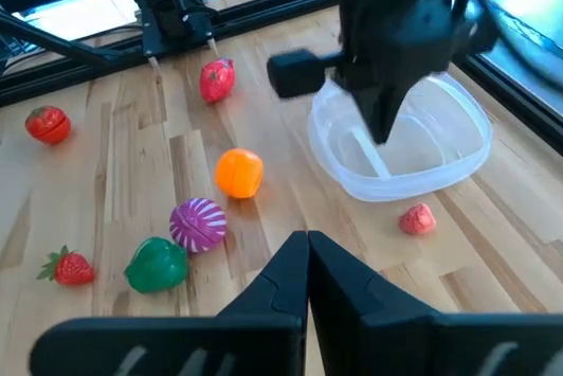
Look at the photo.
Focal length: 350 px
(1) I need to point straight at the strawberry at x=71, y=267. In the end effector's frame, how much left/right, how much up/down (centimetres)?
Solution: 21.7 centimetres left; 13.7 centimetres down
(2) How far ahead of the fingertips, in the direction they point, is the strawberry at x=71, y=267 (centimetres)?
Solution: approximately 19.4 centimetres
